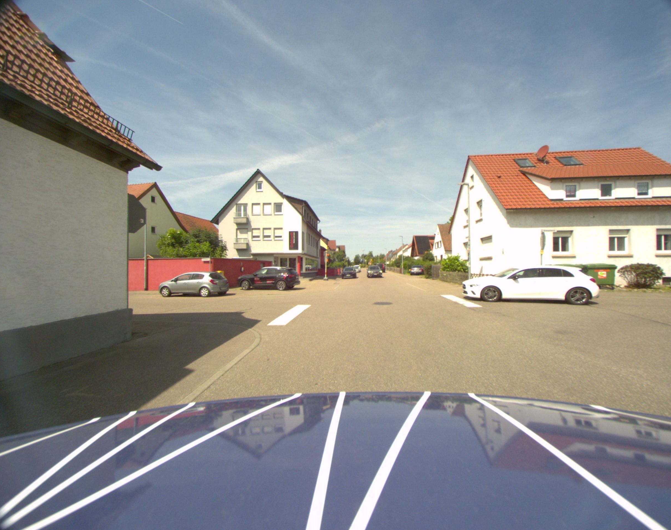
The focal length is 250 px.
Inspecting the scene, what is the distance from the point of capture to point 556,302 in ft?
28.9

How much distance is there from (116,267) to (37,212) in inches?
59.1

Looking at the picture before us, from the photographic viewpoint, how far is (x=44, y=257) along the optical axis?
13.0 ft

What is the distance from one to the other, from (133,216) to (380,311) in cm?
748

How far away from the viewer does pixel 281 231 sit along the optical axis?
91.2 ft

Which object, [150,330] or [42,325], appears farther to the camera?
[150,330]

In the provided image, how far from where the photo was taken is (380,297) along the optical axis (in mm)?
12758

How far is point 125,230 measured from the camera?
558cm

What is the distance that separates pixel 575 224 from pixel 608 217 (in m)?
1.73

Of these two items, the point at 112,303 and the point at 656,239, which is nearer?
the point at 112,303

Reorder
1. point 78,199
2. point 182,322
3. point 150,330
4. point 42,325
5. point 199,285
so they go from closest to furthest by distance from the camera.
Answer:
point 42,325 < point 78,199 < point 150,330 < point 182,322 < point 199,285

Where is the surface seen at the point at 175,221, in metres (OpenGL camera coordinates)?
(-17.43, 4.70, -28.13)

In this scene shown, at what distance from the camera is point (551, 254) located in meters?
13.7

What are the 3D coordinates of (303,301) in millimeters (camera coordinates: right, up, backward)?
(-1518, -1759, -12049)

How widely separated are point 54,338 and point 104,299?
0.98 meters

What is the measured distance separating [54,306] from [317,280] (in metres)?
24.4

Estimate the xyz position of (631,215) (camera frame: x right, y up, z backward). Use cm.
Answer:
(1626, 272, -1325)

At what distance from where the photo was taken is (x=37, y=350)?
3.79m

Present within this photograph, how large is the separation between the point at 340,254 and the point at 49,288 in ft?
177

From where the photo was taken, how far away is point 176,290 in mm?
14505

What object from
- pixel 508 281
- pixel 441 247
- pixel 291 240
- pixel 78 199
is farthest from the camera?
pixel 441 247

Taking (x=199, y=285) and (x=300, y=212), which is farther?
(x=300, y=212)

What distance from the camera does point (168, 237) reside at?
77.6 feet
